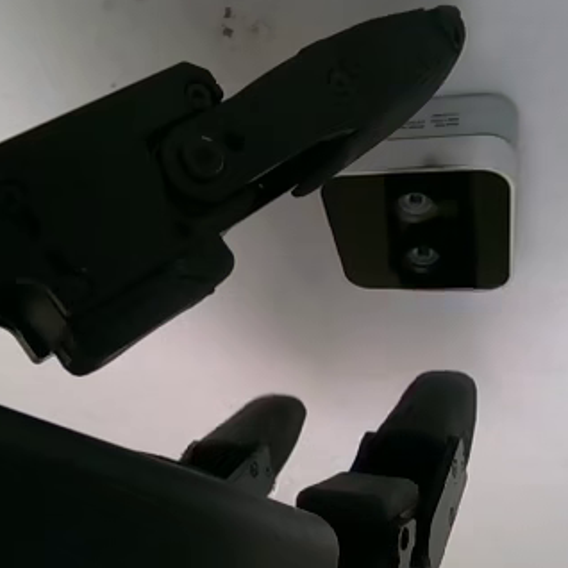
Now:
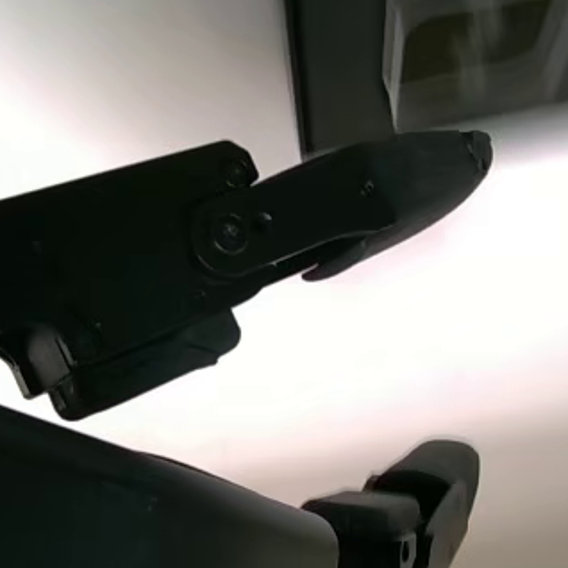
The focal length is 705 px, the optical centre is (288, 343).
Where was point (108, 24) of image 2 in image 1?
out of view
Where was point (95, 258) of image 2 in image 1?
on the gripper
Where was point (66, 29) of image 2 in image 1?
out of view
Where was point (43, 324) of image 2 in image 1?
on the gripper
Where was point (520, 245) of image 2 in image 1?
out of view
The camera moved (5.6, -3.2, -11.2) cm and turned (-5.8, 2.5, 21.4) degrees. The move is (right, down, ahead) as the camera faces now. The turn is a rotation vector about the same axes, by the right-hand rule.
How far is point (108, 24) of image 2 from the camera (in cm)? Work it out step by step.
Match in image 1: out of view, so can't triangulate
Estimated depth ≈ 18.1 cm
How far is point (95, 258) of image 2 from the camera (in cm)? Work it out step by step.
Match in image 1: it moves with the camera, so can't triangulate
Estimated depth ≈ 8.1 cm
